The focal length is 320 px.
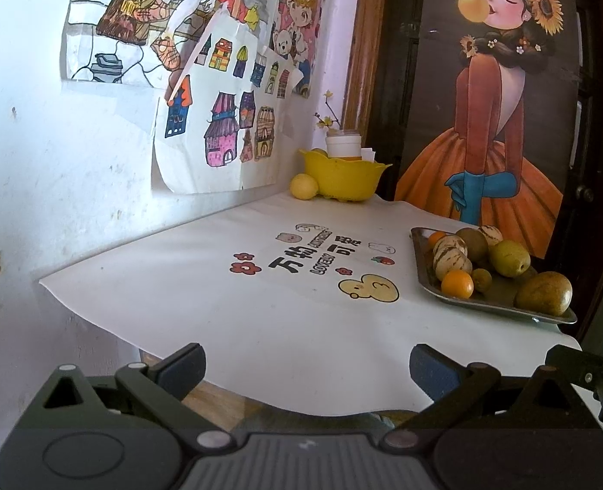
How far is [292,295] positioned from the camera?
0.28m

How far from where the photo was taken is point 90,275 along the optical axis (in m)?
0.24

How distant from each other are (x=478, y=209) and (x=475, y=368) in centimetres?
102.3

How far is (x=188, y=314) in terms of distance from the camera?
0.22 meters

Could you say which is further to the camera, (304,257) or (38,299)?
(304,257)

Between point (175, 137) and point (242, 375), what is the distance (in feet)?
1.00

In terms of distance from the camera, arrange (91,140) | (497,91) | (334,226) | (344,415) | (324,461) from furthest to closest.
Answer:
(497,91)
(334,226)
(91,140)
(344,415)
(324,461)

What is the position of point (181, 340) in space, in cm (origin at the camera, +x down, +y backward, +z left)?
(6.2, -19.4, 8.0)

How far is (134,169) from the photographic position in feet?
1.02

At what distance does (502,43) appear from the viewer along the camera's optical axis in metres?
0.76

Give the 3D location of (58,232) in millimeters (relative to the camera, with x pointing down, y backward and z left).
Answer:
(-16, -234, 224)

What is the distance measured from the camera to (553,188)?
829 mm

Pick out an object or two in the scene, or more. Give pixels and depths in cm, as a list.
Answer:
- yellow basket (344, 177): 67.7 cm
- yellow round fruit (304, 186): 66.8 cm
- white cup (344, 144): 69.0 cm
- white table cloth (219, 306): 24.1 cm

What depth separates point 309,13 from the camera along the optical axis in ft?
1.97

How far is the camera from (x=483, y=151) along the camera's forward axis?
89.3 cm

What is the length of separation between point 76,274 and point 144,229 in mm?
125

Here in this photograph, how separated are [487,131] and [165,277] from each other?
1.02 meters

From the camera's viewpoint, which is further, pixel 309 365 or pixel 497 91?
pixel 497 91
